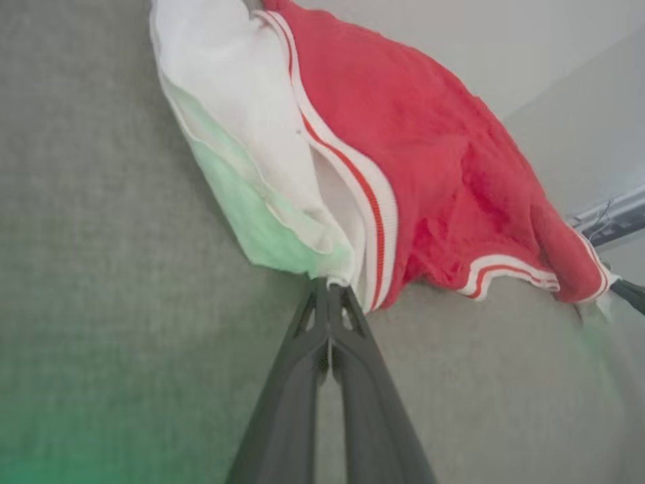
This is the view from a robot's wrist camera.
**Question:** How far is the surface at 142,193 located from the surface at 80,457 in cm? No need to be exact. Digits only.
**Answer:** 8

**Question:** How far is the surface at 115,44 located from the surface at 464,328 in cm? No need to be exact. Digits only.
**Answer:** 23

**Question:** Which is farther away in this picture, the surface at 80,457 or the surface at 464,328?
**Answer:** surface at 464,328

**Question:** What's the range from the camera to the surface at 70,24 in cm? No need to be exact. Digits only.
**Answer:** 13

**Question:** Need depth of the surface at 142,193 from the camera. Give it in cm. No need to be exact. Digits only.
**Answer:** 11

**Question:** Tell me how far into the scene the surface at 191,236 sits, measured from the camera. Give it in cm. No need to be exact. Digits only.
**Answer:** 12

